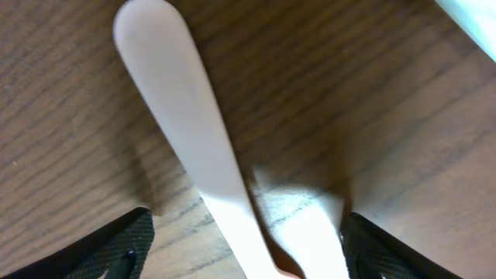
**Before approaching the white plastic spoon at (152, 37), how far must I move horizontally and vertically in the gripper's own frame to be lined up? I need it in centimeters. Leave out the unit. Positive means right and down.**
(-2.9, -6.7)

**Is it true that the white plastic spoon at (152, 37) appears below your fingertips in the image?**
no

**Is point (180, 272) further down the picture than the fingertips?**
yes

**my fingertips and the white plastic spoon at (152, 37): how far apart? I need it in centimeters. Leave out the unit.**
7.4

